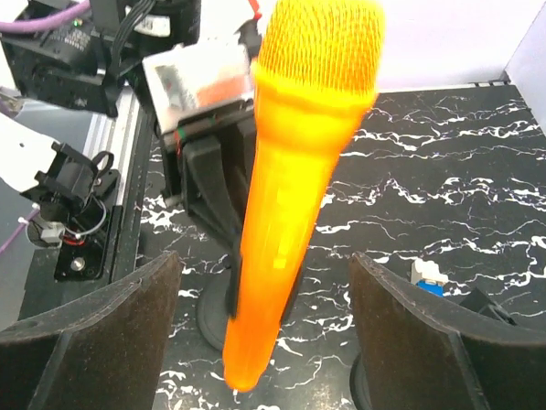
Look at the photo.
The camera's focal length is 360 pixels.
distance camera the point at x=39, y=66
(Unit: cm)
27.3cm

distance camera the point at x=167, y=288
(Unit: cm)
13.2cm

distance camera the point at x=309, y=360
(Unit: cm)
45.3cm

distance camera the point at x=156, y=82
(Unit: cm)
19.6cm

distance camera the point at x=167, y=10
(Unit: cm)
22.8cm

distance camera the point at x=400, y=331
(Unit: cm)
9.3cm

